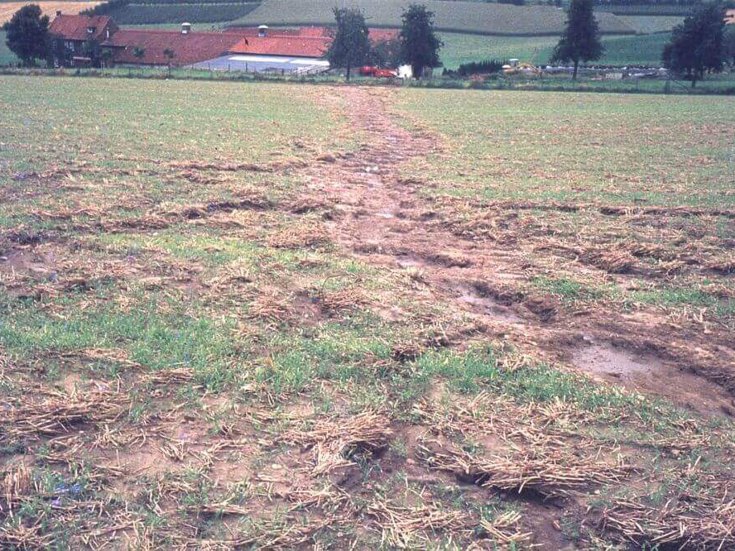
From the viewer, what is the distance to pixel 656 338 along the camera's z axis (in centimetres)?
581

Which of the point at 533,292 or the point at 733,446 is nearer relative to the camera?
the point at 733,446

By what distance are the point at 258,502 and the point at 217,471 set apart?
0.42 meters

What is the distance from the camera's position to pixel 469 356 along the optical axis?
5.27 metres

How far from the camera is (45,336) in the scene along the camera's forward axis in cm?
529

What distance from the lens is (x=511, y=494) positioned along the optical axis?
3682 mm

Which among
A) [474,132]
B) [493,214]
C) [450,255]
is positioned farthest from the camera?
[474,132]

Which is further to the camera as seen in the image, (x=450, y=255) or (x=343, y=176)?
(x=343, y=176)

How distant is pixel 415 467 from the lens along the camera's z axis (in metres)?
3.88

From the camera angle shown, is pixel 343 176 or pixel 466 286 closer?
pixel 466 286

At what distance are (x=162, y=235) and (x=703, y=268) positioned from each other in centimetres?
773

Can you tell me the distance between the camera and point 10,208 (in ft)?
30.9

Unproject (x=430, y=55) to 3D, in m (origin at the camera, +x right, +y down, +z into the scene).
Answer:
(8.11, -28.11, 73.55)

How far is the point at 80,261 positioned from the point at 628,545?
669 centimetres

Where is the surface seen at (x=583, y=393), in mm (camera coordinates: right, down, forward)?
(1780, 973, 4721)

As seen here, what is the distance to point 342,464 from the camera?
3842mm

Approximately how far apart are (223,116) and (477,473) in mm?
23977

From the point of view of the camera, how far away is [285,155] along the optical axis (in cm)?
1561

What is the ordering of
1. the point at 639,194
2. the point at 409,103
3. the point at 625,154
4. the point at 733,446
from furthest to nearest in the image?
the point at 409,103
the point at 625,154
the point at 639,194
the point at 733,446

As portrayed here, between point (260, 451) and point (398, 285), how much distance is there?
3.44 m

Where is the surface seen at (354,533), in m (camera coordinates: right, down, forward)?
(-0.07, 1.48, 3.31)

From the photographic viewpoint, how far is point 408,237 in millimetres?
9286

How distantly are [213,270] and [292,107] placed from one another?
84.8 feet
